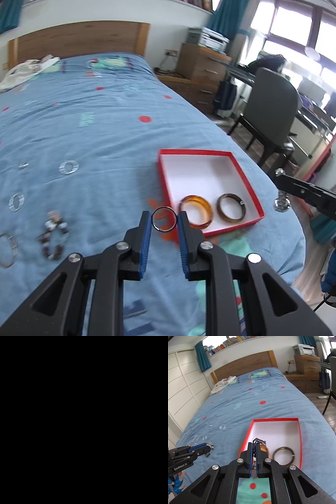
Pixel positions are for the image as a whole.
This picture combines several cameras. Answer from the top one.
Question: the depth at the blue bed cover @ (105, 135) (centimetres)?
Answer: 41.8 cm.

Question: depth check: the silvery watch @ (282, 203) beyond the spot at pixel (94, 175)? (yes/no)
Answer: no

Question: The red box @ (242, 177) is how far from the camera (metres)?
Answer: 0.367 m, roughly.

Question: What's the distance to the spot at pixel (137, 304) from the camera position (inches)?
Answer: It's roughly 6.6 in from the lens.

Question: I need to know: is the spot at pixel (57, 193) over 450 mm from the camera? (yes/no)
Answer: no

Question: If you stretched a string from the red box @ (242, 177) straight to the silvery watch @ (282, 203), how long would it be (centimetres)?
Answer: 22.6 cm

